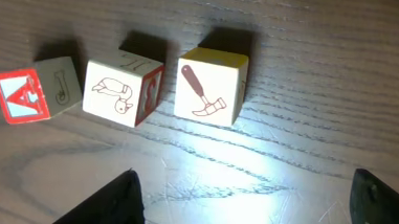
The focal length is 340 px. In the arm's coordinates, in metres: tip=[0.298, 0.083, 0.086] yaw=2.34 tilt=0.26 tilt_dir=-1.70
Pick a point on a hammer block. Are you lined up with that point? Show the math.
Hammer block: pixel (213, 88)
Going straight down, the gripper lands at: (271, 99)
Offset right in the image ≈ -0.025 m
Offset up in the image ≈ 0.013 m
Image right, in the arm's axes = (cos(yaw), sin(yaw)) = (cos(2.34), sin(2.34)) = (-0.696, 0.718)
Image up, in the arm's axes = (-sin(yaw), cos(yaw)) = (-0.718, -0.696)
Move = offset right × image right + offset up × image up = -0.025 × (-0.696, 0.718) + 0.013 × (-0.718, -0.696) = (0.008, -0.027) m
New position = tip + move = (0.298, 0.083) + (0.008, -0.027) = (0.306, 0.056) m
Length of the move = √(0.008² + (-0.027)²) = 0.028 m
Lined up (within 0.02 m)? 0.028 ≥ 0.02, so no
